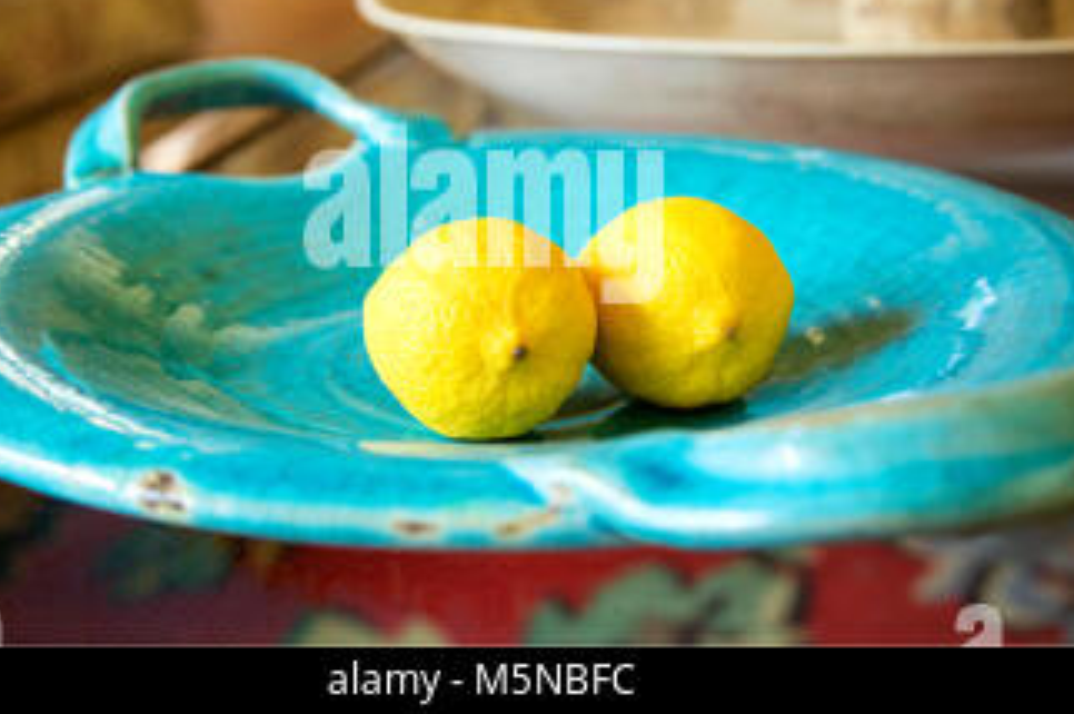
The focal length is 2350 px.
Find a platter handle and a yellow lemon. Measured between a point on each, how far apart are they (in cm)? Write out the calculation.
Platter handle: at (228, 91), depth ≈ 88.8 cm
Yellow lemon: at (481, 328), depth ≈ 61.8 cm
Gap in the image plane ≈ 12.6 cm
Depth gap = 88.8 - 61.8 = 27.0 cm
Straight-line distance = √(gap in the image plane² + depth gap²) = √(12.6² + 27.0²) = 29.8 cm
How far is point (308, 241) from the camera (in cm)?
77.7
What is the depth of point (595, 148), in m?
0.826
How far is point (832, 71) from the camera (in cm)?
86.1
